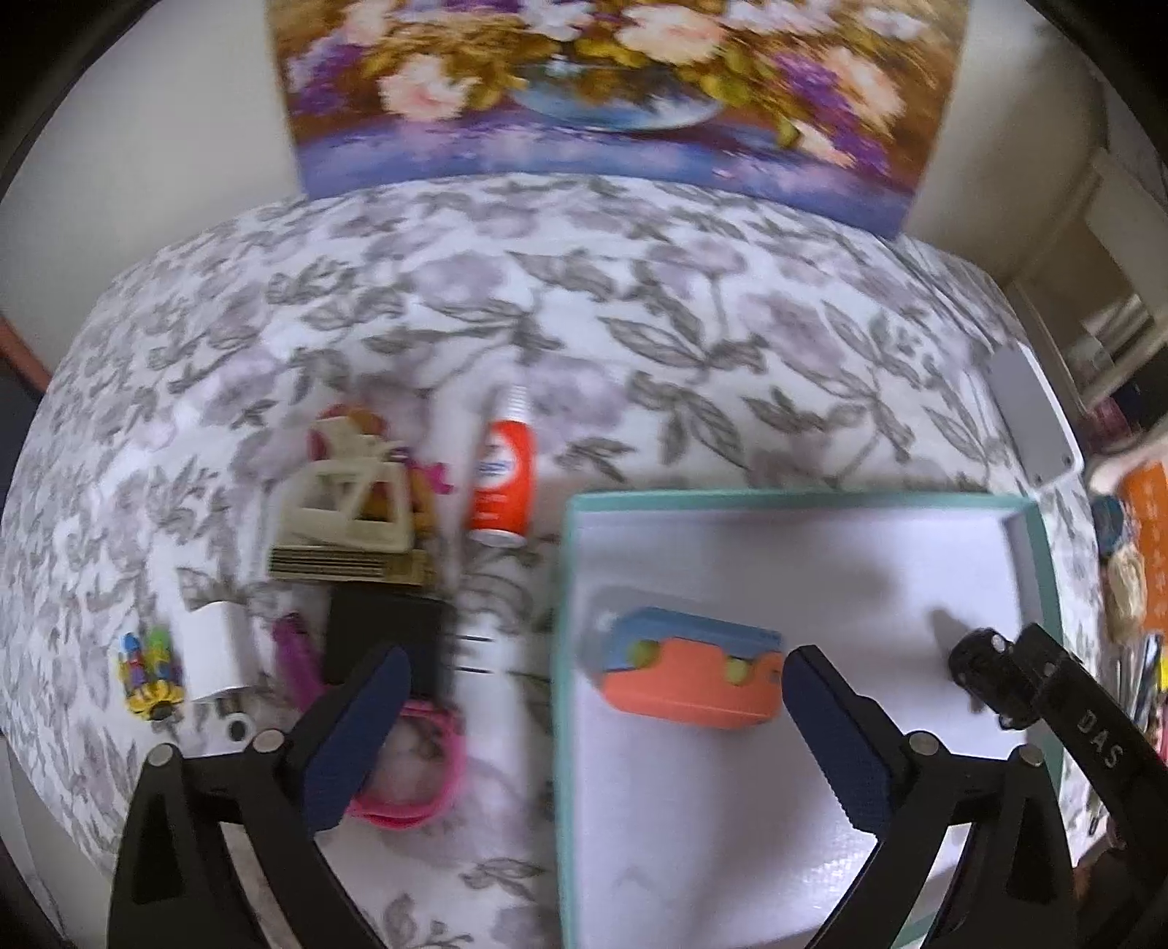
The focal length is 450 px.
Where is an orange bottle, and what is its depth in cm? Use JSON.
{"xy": [504, 476], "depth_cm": 18.2}
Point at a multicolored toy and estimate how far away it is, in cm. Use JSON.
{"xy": [679, 667], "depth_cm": 15.4}
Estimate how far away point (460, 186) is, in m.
0.30
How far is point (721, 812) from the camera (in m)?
0.15
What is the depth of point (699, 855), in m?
0.14
